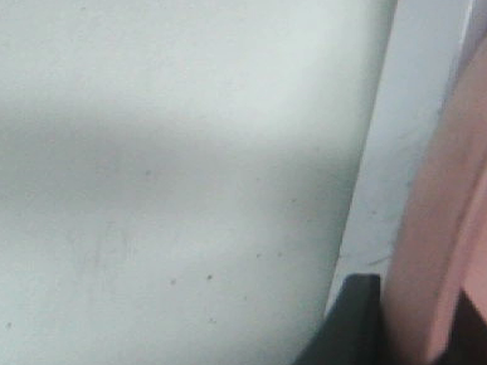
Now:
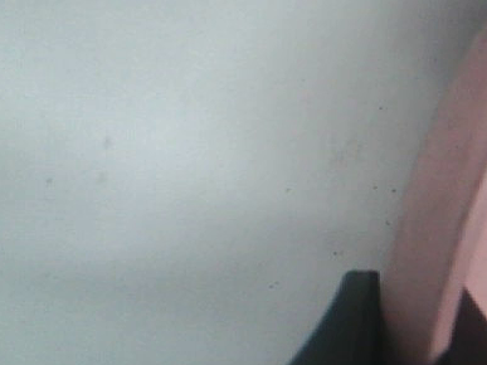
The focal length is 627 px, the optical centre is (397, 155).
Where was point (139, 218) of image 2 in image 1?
out of view
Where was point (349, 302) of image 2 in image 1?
on the gripper
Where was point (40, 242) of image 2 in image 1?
out of view
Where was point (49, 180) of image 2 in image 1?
out of view
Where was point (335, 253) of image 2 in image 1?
out of view
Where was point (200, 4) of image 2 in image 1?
out of view
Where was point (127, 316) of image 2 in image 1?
out of view
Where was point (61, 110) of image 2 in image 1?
out of view
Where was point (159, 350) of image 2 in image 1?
out of view
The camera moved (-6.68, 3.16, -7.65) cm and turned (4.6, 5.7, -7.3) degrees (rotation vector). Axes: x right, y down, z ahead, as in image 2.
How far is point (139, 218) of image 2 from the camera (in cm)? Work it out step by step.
In image 1: out of view, so can't triangulate
Depth by eye ≈ 18.3 cm
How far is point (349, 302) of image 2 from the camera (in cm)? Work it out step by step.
In image 1: it moves with the camera, so can't triangulate
Depth by eye ≈ 10.2 cm
